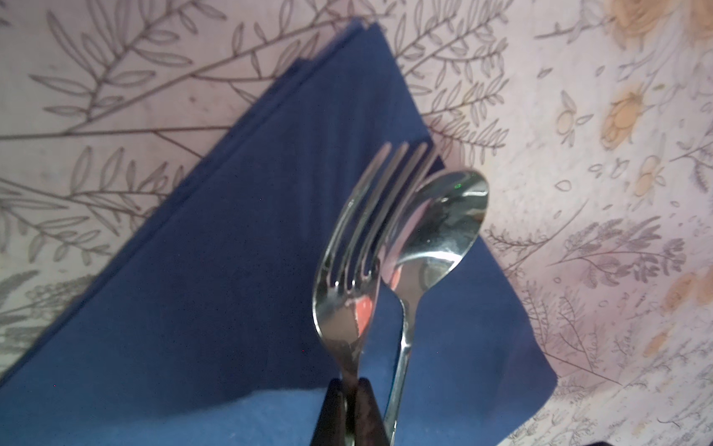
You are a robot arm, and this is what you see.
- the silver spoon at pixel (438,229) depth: 3.4 inches
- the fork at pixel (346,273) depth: 3.2 inches
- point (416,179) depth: 3.2 inches
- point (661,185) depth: 5.4 inches
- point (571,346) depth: 6.3 inches
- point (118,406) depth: 3.1 inches
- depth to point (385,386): 4.4 inches
